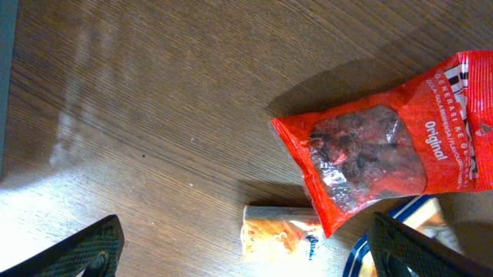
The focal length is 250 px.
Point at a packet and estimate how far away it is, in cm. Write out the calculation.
Location: (281, 235)
Edges: (281, 260), (282, 207)
Span in pixels = √((282 - 281)² + (260 - 207)²) = 53 px
Physical span ≈ 4.8 cm
Depth = focal length · physical span / span in pixels = 250 · 4.8 / 53 = 22.6 cm
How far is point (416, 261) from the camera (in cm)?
6.9
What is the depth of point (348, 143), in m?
0.188
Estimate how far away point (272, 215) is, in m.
0.230
